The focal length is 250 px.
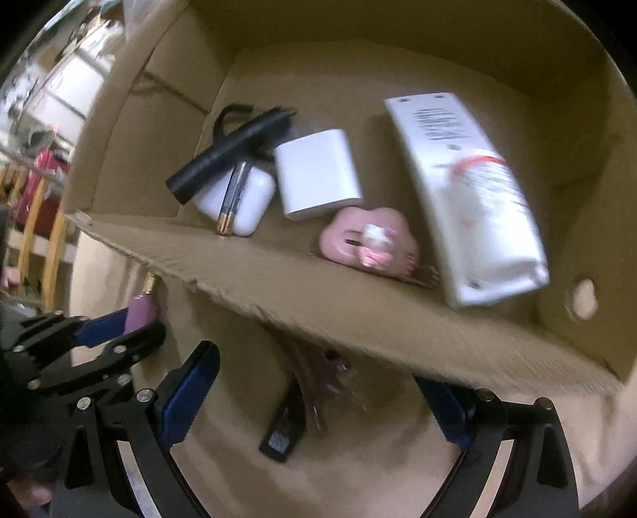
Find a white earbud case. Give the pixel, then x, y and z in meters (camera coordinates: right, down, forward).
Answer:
(248, 199), at (-0.037, -0.041, 0.123)

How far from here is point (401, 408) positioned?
4.31 inches

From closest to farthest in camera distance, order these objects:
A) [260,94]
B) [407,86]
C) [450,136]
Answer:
[450,136]
[407,86]
[260,94]

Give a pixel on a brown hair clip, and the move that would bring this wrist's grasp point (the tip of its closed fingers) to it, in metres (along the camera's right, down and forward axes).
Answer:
[314,395], offset (-0.003, 0.025, -0.014)

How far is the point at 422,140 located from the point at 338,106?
6.4 centimetres

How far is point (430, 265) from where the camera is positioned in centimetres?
11.3

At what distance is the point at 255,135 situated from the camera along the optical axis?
0.375ft

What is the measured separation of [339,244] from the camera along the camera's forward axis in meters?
0.112

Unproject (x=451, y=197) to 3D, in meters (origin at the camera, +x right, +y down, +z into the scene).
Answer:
(0.052, -0.030, 0.081)

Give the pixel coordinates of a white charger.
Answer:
[316,172]

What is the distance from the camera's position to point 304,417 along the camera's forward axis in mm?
116

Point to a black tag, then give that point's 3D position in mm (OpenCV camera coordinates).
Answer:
(281, 434), at (-20, 89, 117)

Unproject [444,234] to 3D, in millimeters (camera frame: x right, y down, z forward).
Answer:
(47, -15, 81)

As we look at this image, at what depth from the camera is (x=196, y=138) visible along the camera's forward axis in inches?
5.73

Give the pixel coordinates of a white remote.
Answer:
(454,179)

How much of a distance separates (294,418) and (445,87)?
0.721 ft

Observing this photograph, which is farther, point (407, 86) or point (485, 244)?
point (407, 86)

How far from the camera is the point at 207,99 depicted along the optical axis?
136mm

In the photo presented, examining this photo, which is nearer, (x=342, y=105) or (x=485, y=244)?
(x=485, y=244)

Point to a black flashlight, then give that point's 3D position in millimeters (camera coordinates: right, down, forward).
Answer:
(227, 160), at (-47, -61, 113)

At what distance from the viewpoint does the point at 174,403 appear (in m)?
0.064

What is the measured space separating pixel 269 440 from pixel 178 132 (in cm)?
20.6
